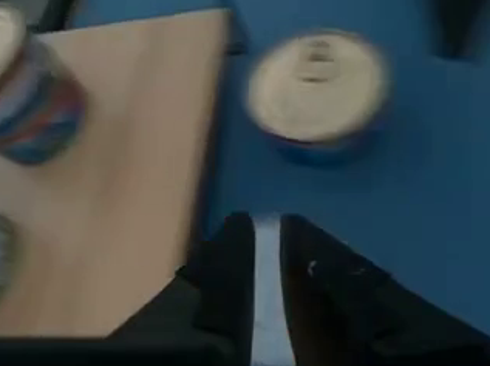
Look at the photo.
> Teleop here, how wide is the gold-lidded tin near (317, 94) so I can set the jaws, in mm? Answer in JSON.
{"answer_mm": 87}
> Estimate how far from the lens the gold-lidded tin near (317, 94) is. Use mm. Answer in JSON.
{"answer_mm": 316}
